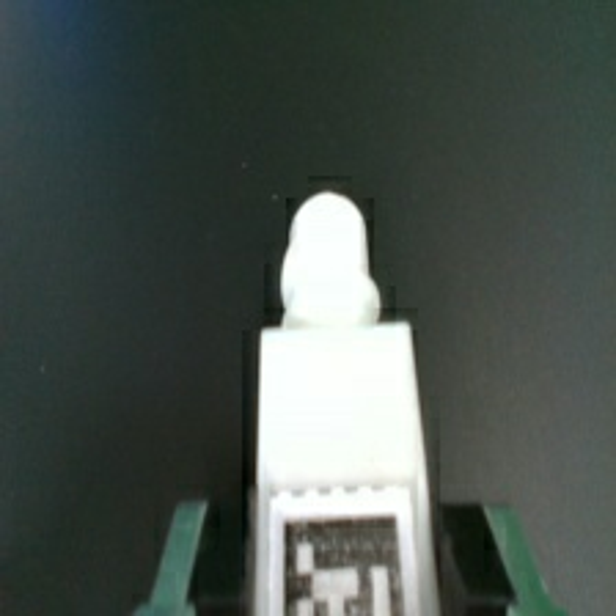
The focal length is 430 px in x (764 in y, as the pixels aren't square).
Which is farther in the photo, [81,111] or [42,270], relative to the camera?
[81,111]

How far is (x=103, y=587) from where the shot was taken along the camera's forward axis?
10.3cm

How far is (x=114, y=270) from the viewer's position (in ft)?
0.438

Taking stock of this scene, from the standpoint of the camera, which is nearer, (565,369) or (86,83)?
(565,369)

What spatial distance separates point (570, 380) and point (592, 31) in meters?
0.096

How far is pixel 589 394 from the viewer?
0.119m

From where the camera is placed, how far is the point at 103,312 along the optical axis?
128mm

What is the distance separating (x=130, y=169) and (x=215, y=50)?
0.043 meters

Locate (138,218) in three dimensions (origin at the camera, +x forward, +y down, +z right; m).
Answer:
(0.140, -0.015, -0.056)

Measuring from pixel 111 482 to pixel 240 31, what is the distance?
0.108m

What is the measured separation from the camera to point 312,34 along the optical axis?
0.561 ft

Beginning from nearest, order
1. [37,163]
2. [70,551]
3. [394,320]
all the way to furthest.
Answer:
[70,551] → [394,320] → [37,163]

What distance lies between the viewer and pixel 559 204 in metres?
0.142

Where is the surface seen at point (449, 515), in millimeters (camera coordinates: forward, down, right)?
(79, 22, 25)

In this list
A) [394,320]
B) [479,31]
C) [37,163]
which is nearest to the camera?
[394,320]

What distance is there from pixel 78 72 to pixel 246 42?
6.3 cm

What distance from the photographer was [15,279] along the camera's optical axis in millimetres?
133

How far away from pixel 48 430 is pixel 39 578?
0.023 metres

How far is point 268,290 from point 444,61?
87 millimetres

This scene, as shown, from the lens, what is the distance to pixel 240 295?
5.12 inches

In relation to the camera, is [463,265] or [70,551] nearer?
[70,551]

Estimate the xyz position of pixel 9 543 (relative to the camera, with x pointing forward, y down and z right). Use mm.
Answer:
(106, 33, -74)

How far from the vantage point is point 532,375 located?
12.1 cm
